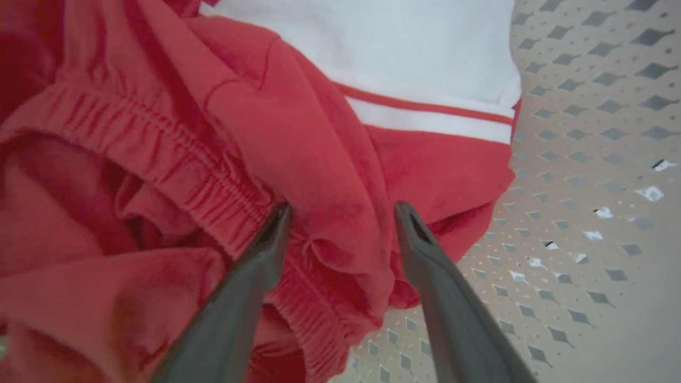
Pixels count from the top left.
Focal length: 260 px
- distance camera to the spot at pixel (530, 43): 0.186 m
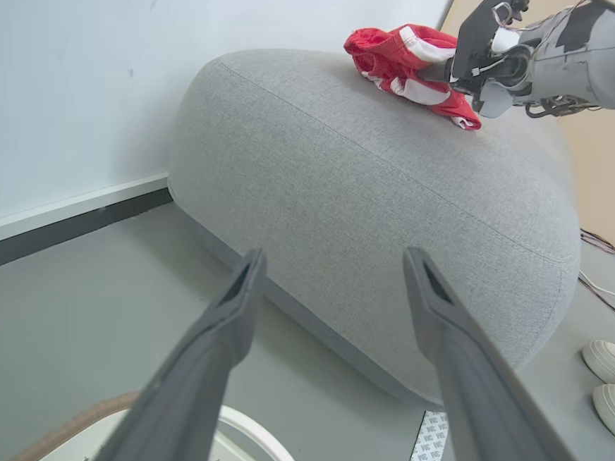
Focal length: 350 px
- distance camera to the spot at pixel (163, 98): 0.583 m
